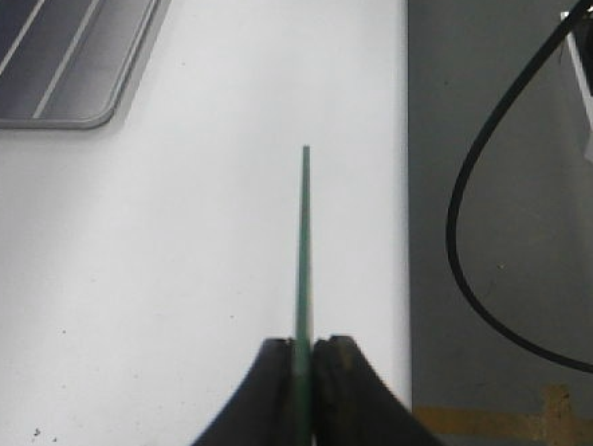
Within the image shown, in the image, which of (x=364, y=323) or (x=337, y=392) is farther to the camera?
(x=364, y=323)

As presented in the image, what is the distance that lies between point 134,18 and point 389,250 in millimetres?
279

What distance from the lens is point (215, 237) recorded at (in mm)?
356

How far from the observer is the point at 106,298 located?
1.108 ft

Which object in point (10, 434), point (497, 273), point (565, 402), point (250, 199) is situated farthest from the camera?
point (497, 273)

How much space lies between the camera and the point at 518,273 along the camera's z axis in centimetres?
129.5

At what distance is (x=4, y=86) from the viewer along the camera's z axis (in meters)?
0.45

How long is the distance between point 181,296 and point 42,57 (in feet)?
0.78

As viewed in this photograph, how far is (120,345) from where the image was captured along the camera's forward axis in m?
0.32

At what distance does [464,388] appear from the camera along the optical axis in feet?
3.88

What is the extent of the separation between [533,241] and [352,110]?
1.04 metres

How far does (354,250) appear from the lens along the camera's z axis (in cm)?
34.1

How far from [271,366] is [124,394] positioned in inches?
8.57

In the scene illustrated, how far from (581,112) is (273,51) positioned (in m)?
0.20

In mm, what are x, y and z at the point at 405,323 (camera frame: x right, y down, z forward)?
(52, 48, 313)

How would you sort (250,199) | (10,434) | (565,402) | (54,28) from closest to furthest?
(10,434), (250,199), (54,28), (565,402)

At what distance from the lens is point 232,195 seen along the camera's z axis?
0.37m

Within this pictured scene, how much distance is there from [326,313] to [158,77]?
0.726 feet

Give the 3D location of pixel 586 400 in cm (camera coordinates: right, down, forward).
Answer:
(50.9, 31.1, 115.0)

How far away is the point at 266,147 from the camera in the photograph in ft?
1.30

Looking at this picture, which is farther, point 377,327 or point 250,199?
point 250,199

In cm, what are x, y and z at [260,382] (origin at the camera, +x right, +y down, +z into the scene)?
(-0.5, 2.4, 10.1)

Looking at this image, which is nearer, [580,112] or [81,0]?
[580,112]
